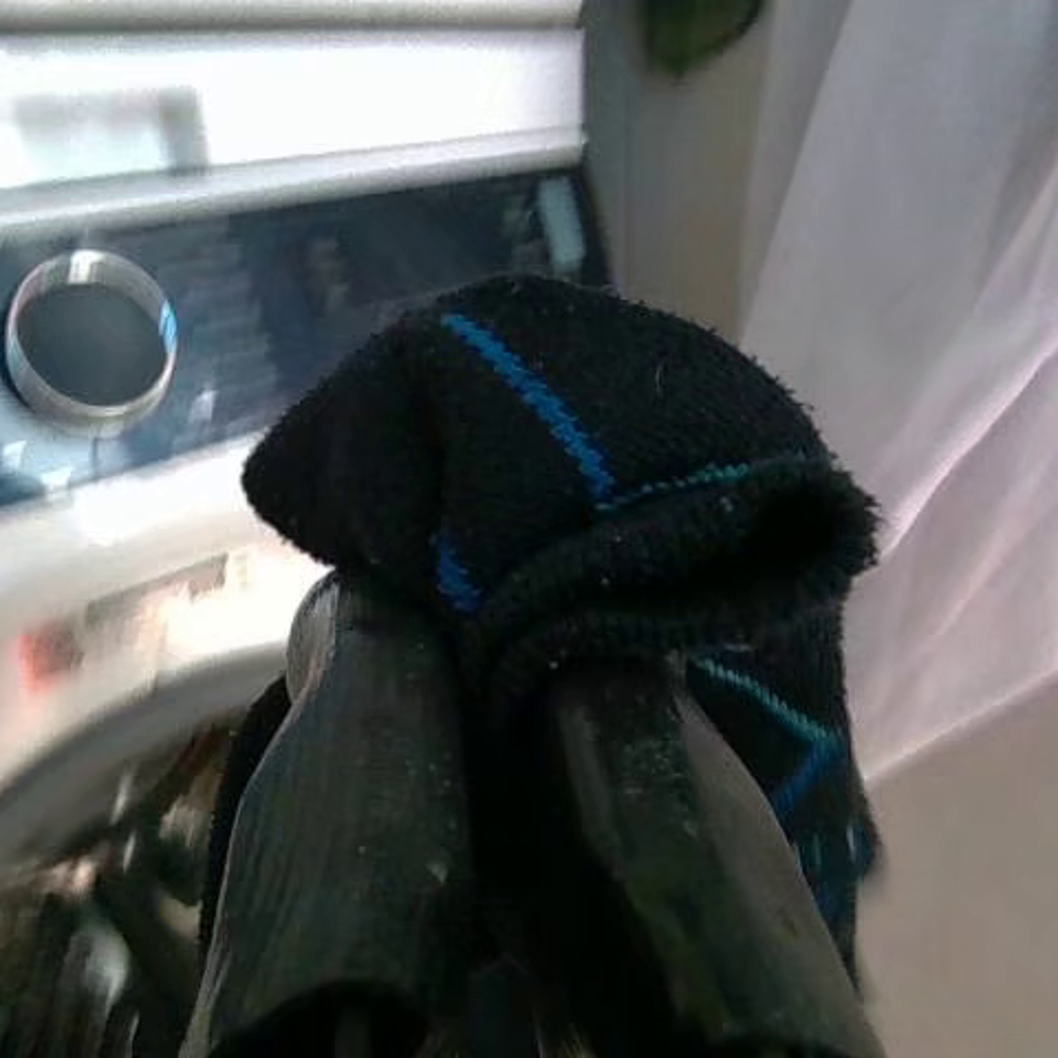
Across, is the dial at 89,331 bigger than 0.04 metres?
yes
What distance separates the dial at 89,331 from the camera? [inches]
About 11.4 inches from the camera.
